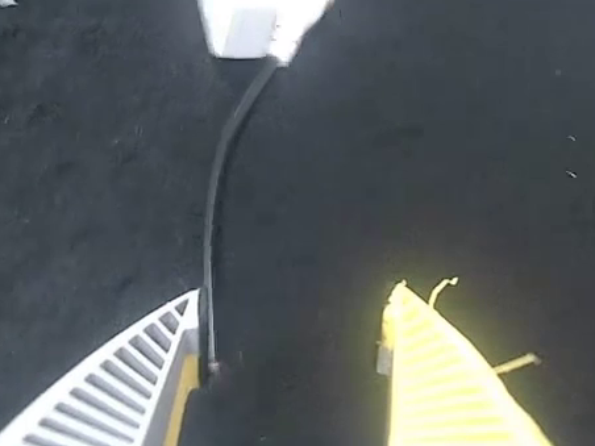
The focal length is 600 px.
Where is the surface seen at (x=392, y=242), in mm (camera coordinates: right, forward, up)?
(34, 216, -7)

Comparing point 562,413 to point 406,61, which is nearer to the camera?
point 562,413

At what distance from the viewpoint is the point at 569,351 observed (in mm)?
220

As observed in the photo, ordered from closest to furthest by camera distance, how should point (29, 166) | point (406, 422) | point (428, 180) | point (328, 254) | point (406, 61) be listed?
point (406, 422) < point (29, 166) < point (328, 254) < point (428, 180) < point (406, 61)

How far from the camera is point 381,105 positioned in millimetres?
243

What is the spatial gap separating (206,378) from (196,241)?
0.04 m

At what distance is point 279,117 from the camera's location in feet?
0.74

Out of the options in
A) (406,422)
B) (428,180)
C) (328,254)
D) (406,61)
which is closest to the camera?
(406,422)

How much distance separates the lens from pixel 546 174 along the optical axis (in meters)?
0.26

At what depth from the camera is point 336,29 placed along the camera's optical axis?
25.3 cm

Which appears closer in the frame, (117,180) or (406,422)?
(406,422)

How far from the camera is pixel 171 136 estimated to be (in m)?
0.21

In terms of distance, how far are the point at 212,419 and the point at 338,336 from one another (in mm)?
48

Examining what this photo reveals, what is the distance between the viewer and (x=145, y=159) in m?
0.20

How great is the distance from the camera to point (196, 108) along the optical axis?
0.21 m

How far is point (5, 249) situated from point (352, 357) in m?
0.11

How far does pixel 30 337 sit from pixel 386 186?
132mm

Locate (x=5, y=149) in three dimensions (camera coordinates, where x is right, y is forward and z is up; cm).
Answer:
(-9.2, 18.5, 2.3)

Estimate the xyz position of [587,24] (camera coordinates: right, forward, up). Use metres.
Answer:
(0.145, 0.309, 0.099)

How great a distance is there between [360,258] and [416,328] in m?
0.09

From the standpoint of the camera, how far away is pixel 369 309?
20.1cm

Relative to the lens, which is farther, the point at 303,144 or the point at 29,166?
the point at 303,144

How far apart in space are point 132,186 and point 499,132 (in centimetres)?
15.5
